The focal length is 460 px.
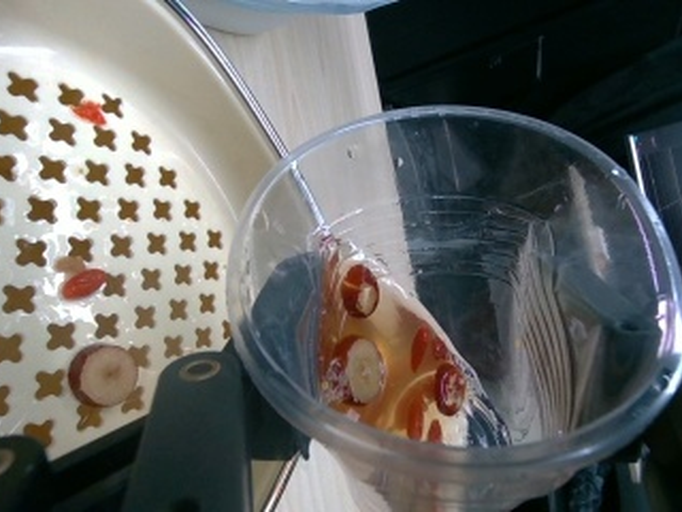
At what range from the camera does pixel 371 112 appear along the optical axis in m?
0.514

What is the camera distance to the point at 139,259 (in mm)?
139

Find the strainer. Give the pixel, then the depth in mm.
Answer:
(30, 214), 118 mm

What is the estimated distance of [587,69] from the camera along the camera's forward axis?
170.5 cm

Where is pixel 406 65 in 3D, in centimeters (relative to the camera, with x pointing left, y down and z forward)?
(-24.7, -71.6, 171.7)

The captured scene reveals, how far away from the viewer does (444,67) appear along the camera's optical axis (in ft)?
5.420

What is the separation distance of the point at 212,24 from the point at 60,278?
26.1cm

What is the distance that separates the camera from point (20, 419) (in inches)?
4.27

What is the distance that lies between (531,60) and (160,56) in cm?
168.8

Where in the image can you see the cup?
(457, 265)

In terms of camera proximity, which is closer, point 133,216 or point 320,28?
point 133,216

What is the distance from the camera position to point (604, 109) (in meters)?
1.843

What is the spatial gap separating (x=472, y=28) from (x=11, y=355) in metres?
1.716

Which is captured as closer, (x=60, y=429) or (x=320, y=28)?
(x=60, y=429)

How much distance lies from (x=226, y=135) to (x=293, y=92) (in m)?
0.261

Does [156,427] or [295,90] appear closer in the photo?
[156,427]

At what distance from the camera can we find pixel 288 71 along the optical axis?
398 mm

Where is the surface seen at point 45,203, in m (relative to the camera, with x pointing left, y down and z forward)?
(0.073, -0.013, 0.121)

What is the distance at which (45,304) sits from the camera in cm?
11.7
